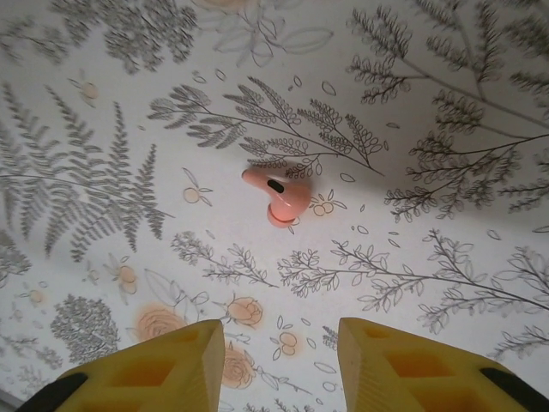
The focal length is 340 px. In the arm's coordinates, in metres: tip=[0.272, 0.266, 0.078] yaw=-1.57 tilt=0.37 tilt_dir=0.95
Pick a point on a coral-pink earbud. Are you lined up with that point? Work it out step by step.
Coral-pink earbud: pixel (290, 197)
Going straight down, the gripper lands at: (321, 253)
Error right in the image ~ -0.011 m
Error up in the image ~ 0.028 m
Image right, in the arm's axes = (cos(yaw), sin(yaw)) = (cos(-1.57), sin(-1.57)) = (0.001, -1.000)
Image up, in the arm's axes = (-sin(yaw), cos(yaw)) = (1.000, 0.001)
Move = error right * image right + error up * image up = -0.011 * (0.001, -1.000) + 0.028 * (1.000, 0.001) = (0.028, 0.011) m
New position = tip + move = (0.272, 0.266) + (0.028, 0.011) = (0.300, 0.277) m
Length of the move = sqrt(0.028**2 + 0.011**2) = 0.030 m
Lined up (within 0.02 m)? 0.030 >= 0.02, so no
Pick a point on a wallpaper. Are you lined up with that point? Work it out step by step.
Wallpaper: pixel (407, 106)
Going straight down, the gripper lands at: (321, 253)
Error right in the image ~ 0.032 m
Error up in the image ~ 0.063 m
Image right, in the arm's axes = (cos(yaw), sin(yaw)) = (cos(-1.57), sin(-1.57)) = (0.001, -1.000)
Image up, in the arm's axes = (-sin(yaw), cos(yaw)) = (1.000, 0.001)
Move = error right * image right + error up * image up = 0.032 * (0.001, -1.000) + 0.063 * (1.000, 0.001) = (0.063, -0.032) m
New position = tip + move = (0.272, 0.266) + (0.063, -0.032) = (0.335, 0.234) m
Length of the move = sqrt(0.063**2 + (-0.032)**2) = 0.071 m
Lined up (within 0.02 m)? 0.071 >= 0.02, so no
